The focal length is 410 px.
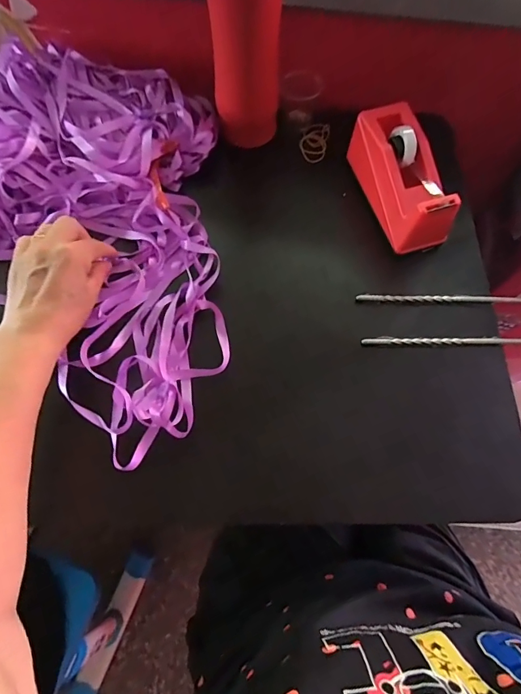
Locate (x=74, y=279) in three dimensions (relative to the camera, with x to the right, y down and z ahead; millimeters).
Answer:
(-163, -60, 360)

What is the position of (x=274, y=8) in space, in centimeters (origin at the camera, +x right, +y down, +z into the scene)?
(1.3, -32.3, 39.1)

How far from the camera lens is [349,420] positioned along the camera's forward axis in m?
0.508

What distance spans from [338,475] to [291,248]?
31.7 cm

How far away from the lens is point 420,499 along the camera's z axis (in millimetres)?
455

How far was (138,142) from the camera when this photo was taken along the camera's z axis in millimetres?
450

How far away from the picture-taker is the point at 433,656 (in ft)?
0.847

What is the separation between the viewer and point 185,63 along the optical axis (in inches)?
22.40

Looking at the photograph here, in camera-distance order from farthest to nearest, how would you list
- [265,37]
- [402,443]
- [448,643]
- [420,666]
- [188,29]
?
1. [188,29]
2. [402,443]
3. [265,37]
4. [448,643]
5. [420,666]

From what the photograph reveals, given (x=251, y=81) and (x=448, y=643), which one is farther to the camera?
(x=251, y=81)

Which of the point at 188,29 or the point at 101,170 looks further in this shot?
the point at 188,29

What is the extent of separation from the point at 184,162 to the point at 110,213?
0.351 feet

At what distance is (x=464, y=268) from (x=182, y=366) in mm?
327

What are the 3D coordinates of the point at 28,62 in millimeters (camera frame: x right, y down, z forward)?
(-268, -329, 475)

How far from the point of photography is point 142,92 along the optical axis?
19.22 inches

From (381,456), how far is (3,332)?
0.408m

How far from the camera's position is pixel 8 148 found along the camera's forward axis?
43.7 cm

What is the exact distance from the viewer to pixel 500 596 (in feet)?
3.422

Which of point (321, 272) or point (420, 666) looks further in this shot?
point (321, 272)

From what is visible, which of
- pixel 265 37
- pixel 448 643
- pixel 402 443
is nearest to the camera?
pixel 448 643

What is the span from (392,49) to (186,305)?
420 millimetres

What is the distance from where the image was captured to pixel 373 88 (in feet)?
1.851

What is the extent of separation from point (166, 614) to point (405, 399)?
2.892ft
